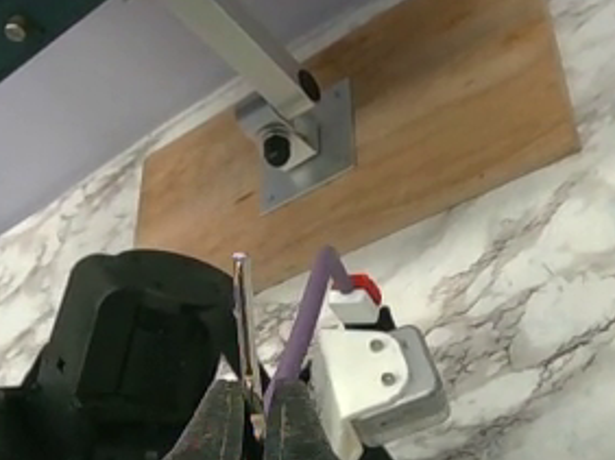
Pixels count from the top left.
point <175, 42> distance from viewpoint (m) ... 0.857
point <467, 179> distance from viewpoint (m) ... 0.606
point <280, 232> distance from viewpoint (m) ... 0.708
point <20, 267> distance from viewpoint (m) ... 1.017
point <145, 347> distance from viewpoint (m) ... 0.360
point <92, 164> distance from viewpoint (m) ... 1.000
